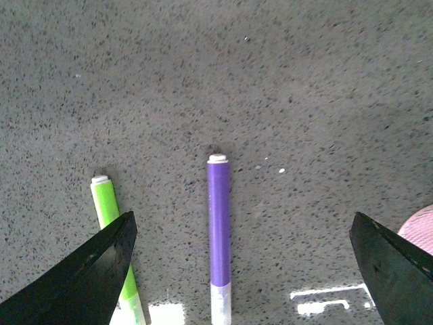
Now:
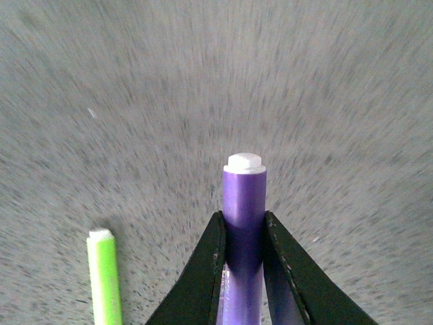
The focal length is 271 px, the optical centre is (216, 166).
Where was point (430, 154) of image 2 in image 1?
[383, 87]
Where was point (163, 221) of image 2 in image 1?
[150, 165]
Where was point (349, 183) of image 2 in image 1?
[309, 121]
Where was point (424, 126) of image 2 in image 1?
[378, 62]
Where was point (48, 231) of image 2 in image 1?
[58, 182]
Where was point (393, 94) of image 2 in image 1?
[350, 33]
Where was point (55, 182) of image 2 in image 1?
[58, 141]
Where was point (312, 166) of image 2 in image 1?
[275, 108]
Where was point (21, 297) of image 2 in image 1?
[47, 234]
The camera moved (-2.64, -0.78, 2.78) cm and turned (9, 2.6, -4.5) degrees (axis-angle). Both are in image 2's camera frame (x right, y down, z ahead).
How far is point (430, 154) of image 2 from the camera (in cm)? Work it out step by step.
Match in image 1: (383, 87)
Lens distortion: small
Corrected for the turn = (383, 87) rotated by (-9, -2.6, 4.5) degrees = (366, 145)
Shift in x = 366 - 430 = -64 px
Pixels from centre = 366 - 216 = 150 px
Depth = (focal length * move right - pixels from centre * move ahead) / shift = (271 * (-2.64) - 150 * 2.78) / (-64) = (-715.44 - 417) / (-64) = -1132.44 / (-64) = 17.7 cm
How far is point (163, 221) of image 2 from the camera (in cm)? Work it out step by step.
Match in image 1: (150, 165)
Lens distortion: small
Corrected for the turn = (150, 165) rotated by (-9, -2.6, 4.5) degrees = (135, 202)
Shift in x = 135 - 163 = -28 px
Pixels from centre = 135 - 216 = -81 px
Depth = (focal length * move right - pixels from centre * move ahead) / shift = (271 * (-2.64) - (-81) * 2.78) / (-28) = (-715.44 - (-225.18)) / (-28) = -490.26 / (-28) = 17.5 cm
